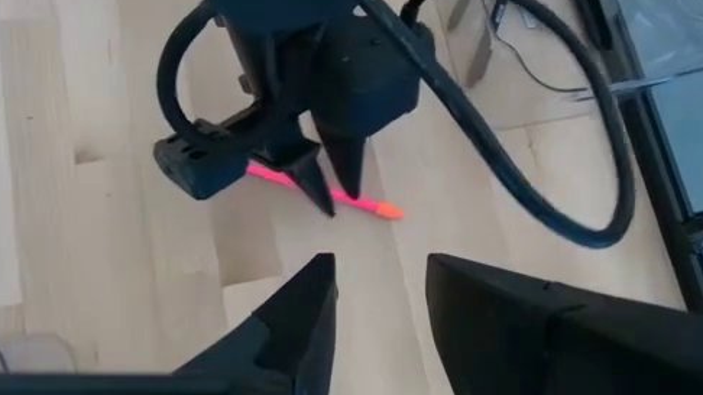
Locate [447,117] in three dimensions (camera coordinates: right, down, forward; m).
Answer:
(0.085, -0.071, 0.422)

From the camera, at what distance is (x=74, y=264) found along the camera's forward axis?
342 millimetres

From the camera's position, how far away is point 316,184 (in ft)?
1.012

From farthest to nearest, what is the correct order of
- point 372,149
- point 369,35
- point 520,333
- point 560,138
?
point 560,138
point 372,149
point 369,35
point 520,333

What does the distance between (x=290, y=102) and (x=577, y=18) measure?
358 millimetres

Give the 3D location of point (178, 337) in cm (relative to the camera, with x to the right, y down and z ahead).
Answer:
(-12.9, 10.5, 34.6)

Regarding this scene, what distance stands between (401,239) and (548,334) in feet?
1.085

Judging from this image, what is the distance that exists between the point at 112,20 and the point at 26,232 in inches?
7.25

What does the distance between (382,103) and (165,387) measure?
0.211 meters

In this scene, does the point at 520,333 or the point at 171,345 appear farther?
the point at 171,345

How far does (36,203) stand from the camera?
0.345m

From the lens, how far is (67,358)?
32.9 centimetres

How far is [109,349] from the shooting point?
13.21 inches

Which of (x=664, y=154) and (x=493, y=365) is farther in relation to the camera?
(x=664, y=154)

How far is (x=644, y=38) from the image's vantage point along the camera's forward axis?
44.6 cm

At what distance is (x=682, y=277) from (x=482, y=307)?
1.470 feet

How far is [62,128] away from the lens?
0.359 meters

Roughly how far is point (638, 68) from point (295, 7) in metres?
0.394

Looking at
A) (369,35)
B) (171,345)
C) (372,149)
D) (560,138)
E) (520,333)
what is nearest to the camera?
(520,333)

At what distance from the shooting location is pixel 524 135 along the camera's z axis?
43.3 cm

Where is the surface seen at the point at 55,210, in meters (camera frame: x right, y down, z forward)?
(-0.225, 0.010, 0.347)

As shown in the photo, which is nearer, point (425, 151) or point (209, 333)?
point (209, 333)

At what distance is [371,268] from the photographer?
38.3 centimetres
